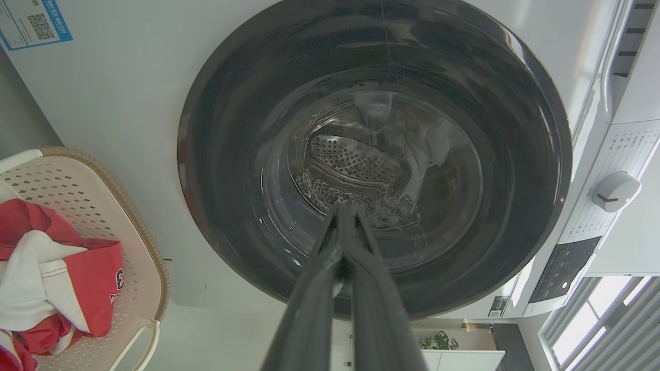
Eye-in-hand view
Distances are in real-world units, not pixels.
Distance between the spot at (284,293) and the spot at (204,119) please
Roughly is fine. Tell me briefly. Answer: Around 301mm, point to point.
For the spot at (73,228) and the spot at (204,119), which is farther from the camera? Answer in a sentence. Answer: The spot at (73,228) is further away.
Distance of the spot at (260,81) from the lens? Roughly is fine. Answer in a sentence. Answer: The depth is 299mm.
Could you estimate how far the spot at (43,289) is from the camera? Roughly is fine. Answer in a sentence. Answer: The depth is 321mm.
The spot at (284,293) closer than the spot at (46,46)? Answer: No
